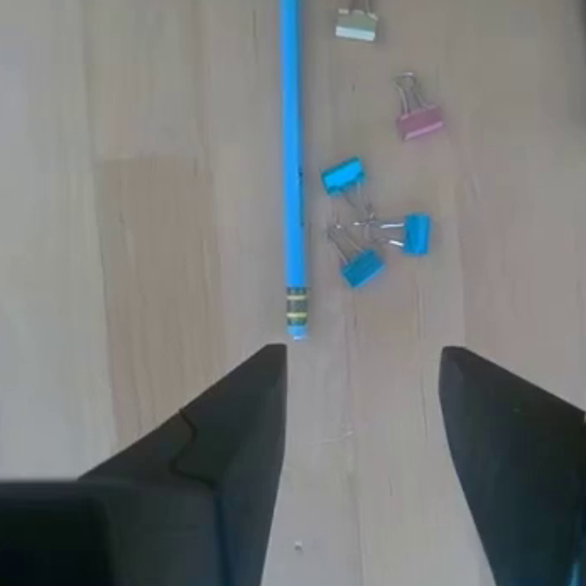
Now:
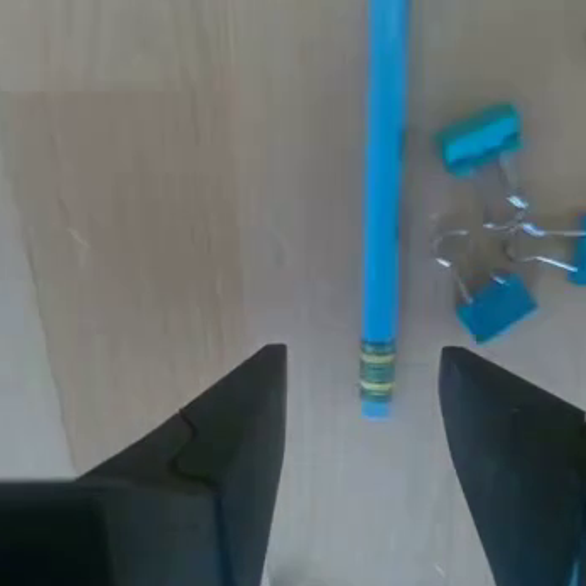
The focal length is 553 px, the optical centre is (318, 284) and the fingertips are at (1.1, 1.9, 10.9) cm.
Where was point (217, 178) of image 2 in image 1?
[206, 203]
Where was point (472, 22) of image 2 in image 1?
[334, 120]
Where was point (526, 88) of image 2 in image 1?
[364, 151]
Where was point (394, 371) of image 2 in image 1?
[307, 305]
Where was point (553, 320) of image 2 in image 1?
[395, 272]
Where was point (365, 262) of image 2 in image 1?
[286, 241]
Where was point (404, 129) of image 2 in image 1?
[302, 171]
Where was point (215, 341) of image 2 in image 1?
[203, 296]
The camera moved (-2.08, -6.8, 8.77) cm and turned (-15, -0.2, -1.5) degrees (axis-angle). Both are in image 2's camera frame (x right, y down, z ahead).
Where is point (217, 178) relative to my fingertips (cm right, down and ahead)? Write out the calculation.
Same point in image 1: (206, 203)
Lens distortion: small
Corrected for the turn = (206, 203) rotated by (15, 0.2, 1.5) degrees = (204, 42)
Parallax in y = 42 - 178 = -136 px
Pixels from centre = 42 - 284 = -242 px
Depth = (focal length × move down - pixels from centre × move ahead) / parallax = (553 × (-6.8) - (-242) × 8.77) / (-136) = (-3760.4 - (-2122.34)) / (-136) = -1638.06 / (-136) = 12.0 cm
Right of the camera = (x - centre x) × depth / focal length = (217 - 318) × 12.0 / 553 = -2.2 cm
Down from the camera = (y - centre y) × depth / focal length = (178 - 284) × 12.0 / 553 = -2.3 cm
From the fingertips = (right, down, depth) - fingertips = (-2.2, -2.3, 12.0) - (1.1, 1.9, 10.9) = (-3.3, -4.2, 1.1) cm
Between the fingers? no
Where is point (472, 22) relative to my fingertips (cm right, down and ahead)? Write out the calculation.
Same point in image 1: (334, 120)
Lens distortion: small
Corrected for the turn = (334, 120) rotated by (15, 0.2, 1.5) degrees = (345, -55)
Parallax in x = 345 - 472 = -127 px
Pixels from centre = 345 - 318 = 27 px
Depth = (focal length × move right - pixels from centre × move ahead) / parallax = (553 × (-2.08) - 27 × 8.77) / (-127) = (-1150.24 - 236.79) / (-127) = -1387.03 / (-127) = 10.9 cm
Right of the camera = (x - centre x) × depth / focal length = (472 - 318) × 10.9 / 553 = 3.0 cm
Down from the camera = (y - centre y) × depth / focal length = (22 - 284) × 10.9 / 553 = -5.2 cm
From the fingertips = (right, down, depth) - fingertips = (3.0, -5.2, 10.9) - (1.1, 1.9, 10.9) = (1.9, -7.1, 0.0) cm
Between the fingers? no
